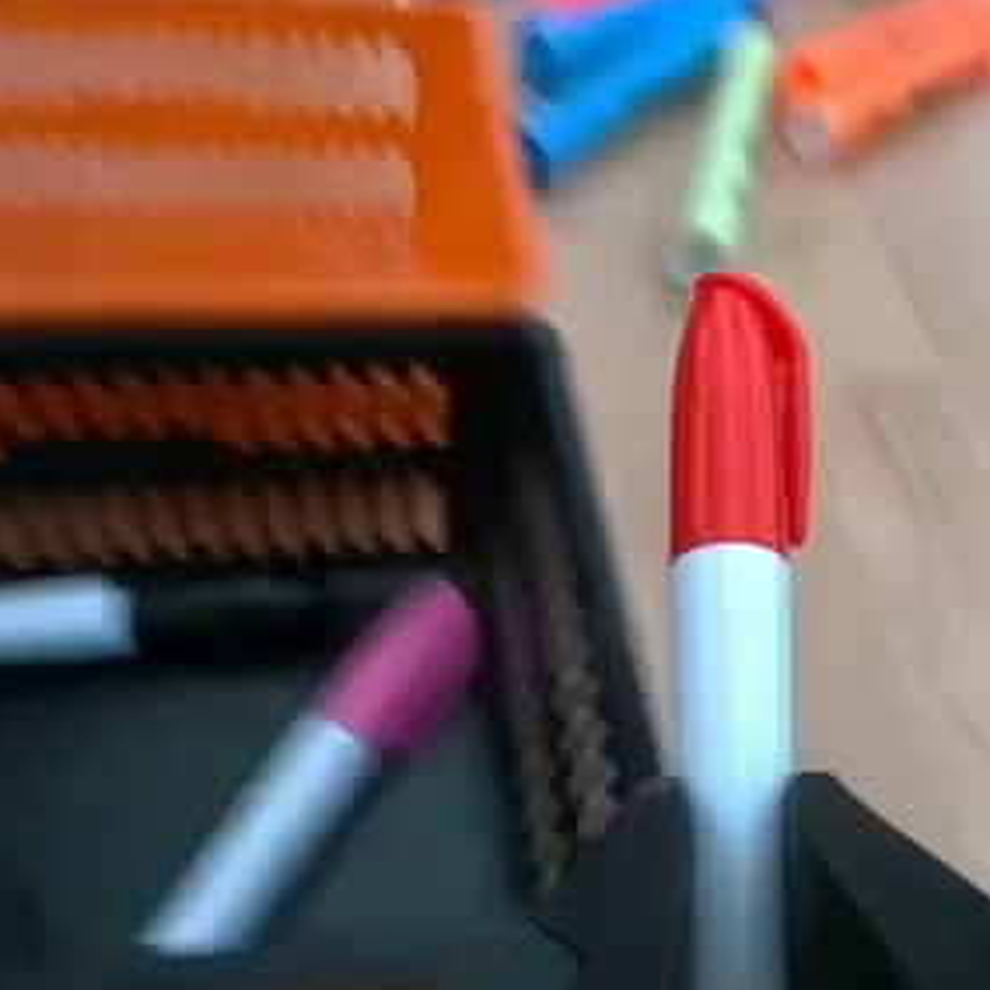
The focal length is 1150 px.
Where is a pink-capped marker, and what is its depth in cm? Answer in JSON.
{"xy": [320, 771], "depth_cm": 18.6}
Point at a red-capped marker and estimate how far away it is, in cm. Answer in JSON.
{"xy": [732, 659], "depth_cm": 11.0}
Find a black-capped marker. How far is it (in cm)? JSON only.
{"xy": [12, 624], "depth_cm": 19.5}
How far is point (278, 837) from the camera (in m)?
0.182
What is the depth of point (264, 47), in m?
0.253
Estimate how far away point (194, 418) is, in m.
0.193
